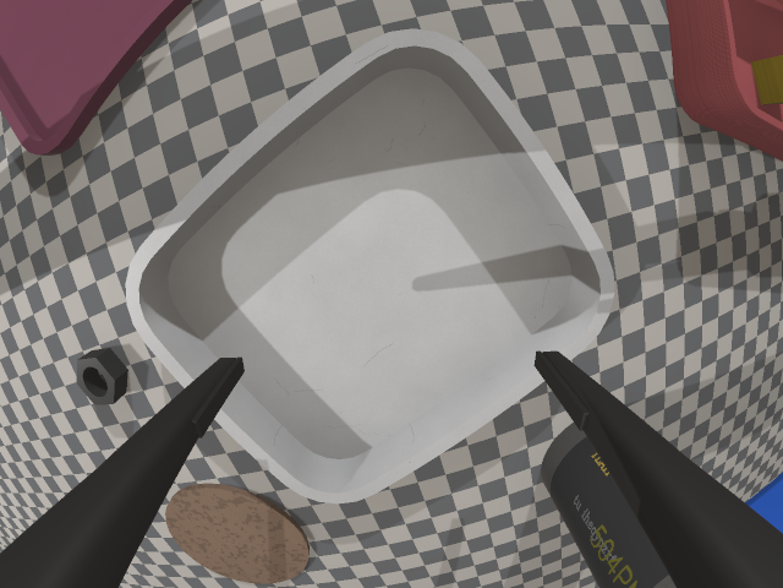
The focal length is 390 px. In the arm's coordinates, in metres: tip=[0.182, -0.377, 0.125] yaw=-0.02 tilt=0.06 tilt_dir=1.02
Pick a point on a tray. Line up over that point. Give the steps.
Tray: pixel (374, 268)
Spot straight below the gripper: (384, 311)
Gap right in the picture ≈ -0.003 m
Gap up in the picture ≈ 0.018 m
Picture right, in the arm's axes = (cos(yaw), sin(yaw)) = (cos(-0.02), sin(-0.02)) = (1.000, -0.020)
Picture up, in the arm's axes = (-sin(yaw), cos(yaw)) = (0.020, 1.000)
Move = gap right * picture right + gap up * picture up = -0.003 * (1.000, -0.020) + 0.018 * (0.020, 1.000) = (-0.003, 0.018) m
Goal = tip + move = (0.182, -0.377) + (-0.003, 0.018) = (0.179, -0.359) m
Distance to move = sqrt((-0.003)^2 + 0.018^2) = 0.018 m
Lined up to begin with (within 0.02 m)? 0.018 < 0.02, so yes
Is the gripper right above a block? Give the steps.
Block: pixel (770, 80)
Spot straight below the gripper: (384, 311)
Gap right in the picture ≈ 0.223 m
Gap up in the picture ≈ 0.133 m
Picture right, in the arm's axes = (cos(yaw), sin(yaw)) = (cos(-0.02), sin(-0.02)) = (1.000, -0.020)
Picture up, in the arm's axes = (-sin(yaw), cos(yaw)) = (0.020, 1.000)
Move = gap right * picture right + gap up * picture up = 0.223 * (1.000, -0.020) + 0.133 * (0.020, 1.000) = (0.226, 0.129) m
Goal = tip + move = (0.182, -0.377) + (0.226, 0.129) = (0.408, -0.248) m
Distance to move = sqrt(0.226^2 + 0.129^2) = 0.260 m
Lined up (within 0.02 m)? 0.260 >= 0.02, so no
